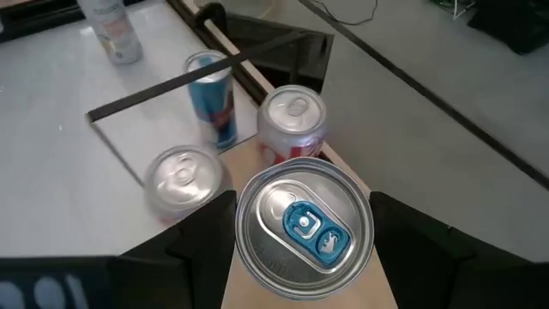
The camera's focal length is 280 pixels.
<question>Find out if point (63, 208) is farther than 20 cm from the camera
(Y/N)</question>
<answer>Y.</answer>
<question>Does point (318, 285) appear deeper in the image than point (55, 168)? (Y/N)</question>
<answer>N.</answer>
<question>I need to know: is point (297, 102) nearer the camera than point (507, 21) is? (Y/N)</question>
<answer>Y.</answer>
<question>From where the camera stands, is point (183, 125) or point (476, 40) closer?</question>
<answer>Point (183, 125).</answer>
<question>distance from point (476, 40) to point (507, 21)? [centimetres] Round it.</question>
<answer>~25 cm.</answer>
